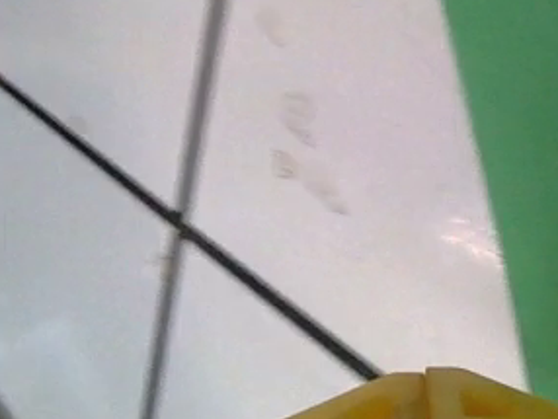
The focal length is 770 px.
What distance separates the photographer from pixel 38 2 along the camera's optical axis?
0.203m

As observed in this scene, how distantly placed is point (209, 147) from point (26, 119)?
0.079m

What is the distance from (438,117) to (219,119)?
54 millimetres

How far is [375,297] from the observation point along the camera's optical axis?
0.133 metres

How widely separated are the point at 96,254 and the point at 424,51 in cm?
11.4

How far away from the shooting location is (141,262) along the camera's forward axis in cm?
18.7

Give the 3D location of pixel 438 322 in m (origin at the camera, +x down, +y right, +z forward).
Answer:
(0.018, 0.026, 0.124)

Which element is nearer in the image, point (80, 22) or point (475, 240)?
point (475, 240)

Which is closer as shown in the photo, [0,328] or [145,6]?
[145,6]

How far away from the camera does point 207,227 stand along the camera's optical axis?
166 mm

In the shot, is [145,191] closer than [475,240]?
No

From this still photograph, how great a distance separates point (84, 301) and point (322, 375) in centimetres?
8.5

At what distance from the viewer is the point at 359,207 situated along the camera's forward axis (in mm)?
132

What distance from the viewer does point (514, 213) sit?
0.109 meters

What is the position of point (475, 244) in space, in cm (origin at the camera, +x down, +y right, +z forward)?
(0.5, 3.0, 11.6)

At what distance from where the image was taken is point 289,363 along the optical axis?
0.504 ft

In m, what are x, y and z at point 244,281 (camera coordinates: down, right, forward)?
(0.014, -0.006, 0.159)

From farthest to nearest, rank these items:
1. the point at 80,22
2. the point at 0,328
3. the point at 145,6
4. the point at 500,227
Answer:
the point at 0,328 → the point at 80,22 → the point at 145,6 → the point at 500,227

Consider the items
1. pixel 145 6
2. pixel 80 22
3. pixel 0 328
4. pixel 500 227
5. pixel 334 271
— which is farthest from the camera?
pixel 0 328

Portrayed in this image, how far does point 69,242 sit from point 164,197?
0.047 meters

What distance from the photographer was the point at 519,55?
104mm

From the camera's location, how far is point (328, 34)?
0.130 meters
